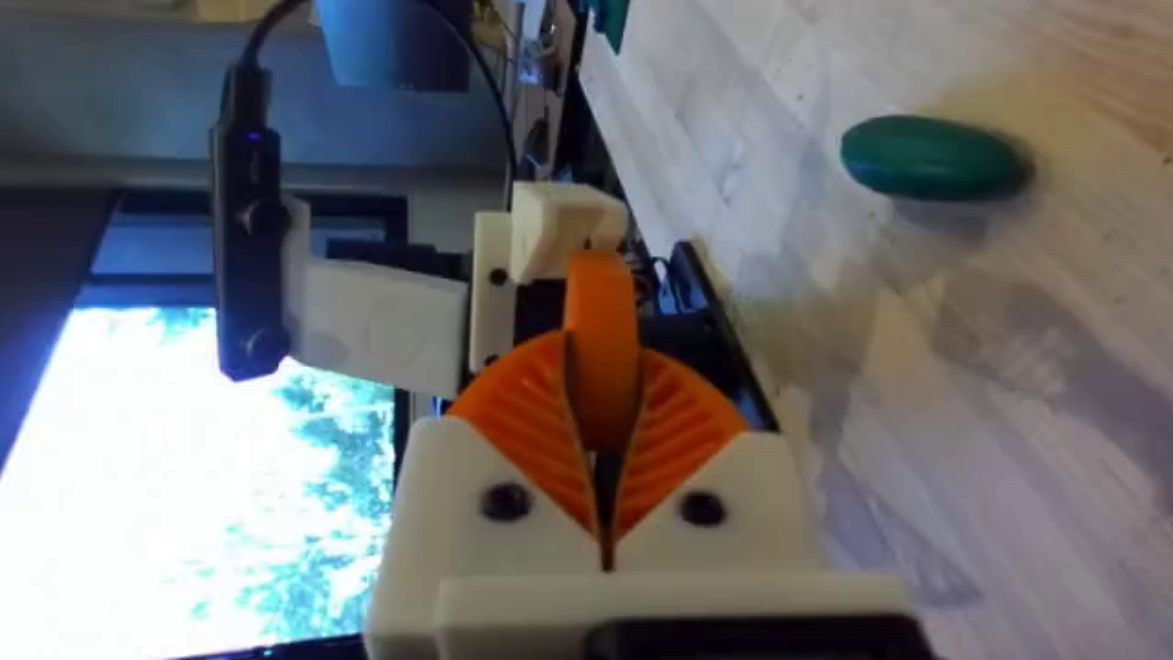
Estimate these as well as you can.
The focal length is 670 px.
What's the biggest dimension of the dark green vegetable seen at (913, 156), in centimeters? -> 8.1 cm
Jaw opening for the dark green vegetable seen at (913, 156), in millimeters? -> 30 mm
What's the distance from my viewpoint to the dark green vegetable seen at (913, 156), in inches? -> 10.4 in
